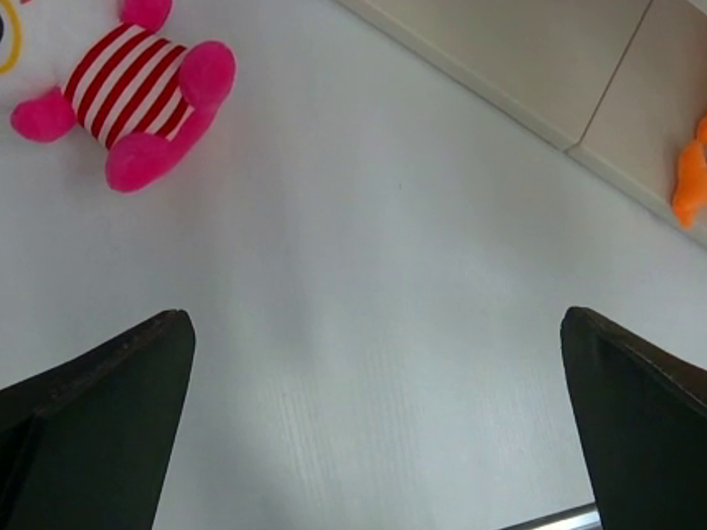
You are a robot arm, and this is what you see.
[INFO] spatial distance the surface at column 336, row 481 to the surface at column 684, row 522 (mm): 410
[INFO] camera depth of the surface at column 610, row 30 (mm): 522
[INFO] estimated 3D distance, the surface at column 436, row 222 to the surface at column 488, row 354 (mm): 111
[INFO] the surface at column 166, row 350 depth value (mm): 134
